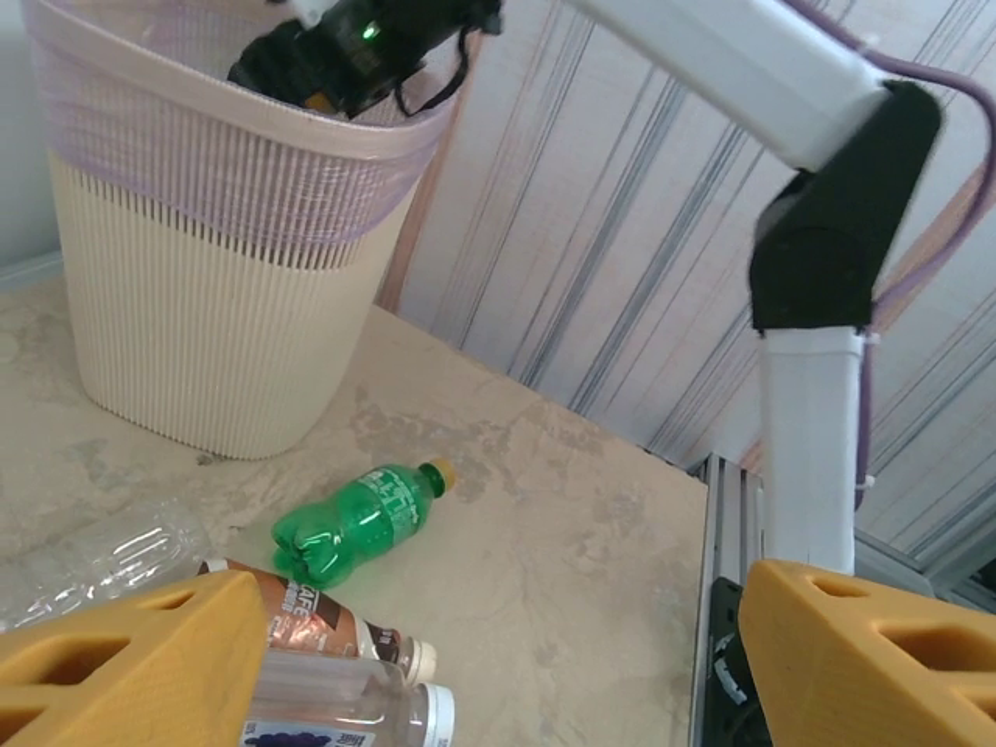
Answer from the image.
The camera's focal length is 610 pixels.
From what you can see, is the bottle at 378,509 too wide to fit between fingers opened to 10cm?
No.
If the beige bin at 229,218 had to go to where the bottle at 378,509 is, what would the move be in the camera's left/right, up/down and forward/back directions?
7.4cm to the right, then 19.3cm down, then 8.5cm forward.
